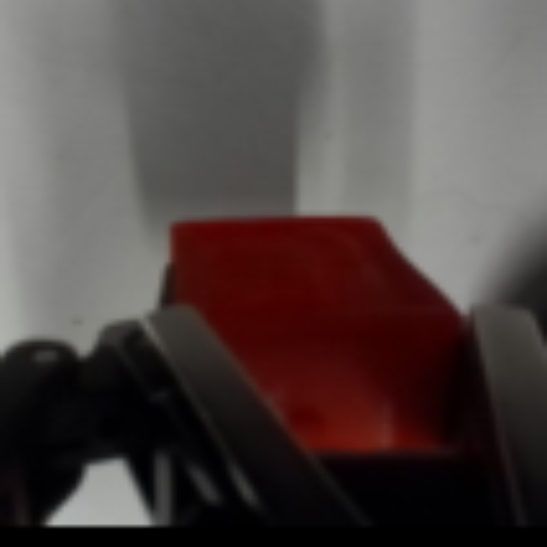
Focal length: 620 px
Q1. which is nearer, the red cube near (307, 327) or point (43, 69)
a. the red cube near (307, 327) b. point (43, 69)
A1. a

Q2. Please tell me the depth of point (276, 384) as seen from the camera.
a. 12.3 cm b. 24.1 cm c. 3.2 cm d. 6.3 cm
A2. a

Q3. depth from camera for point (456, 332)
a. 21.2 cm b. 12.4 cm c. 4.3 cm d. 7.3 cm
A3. b

